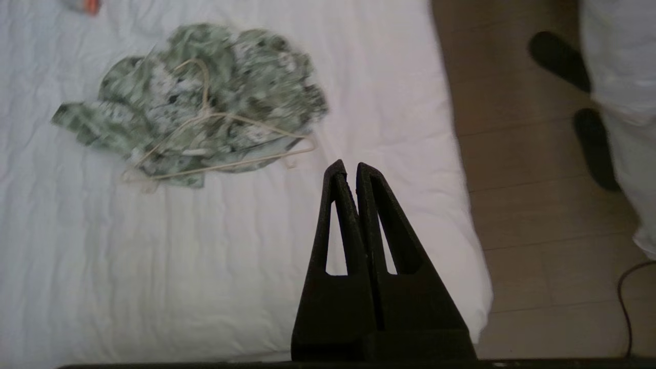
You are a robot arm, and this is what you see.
Q1. Find the true width of the shirt.
A1. 26 cm

Q2. How long is the shirt in actual size?
A2. 50 cm

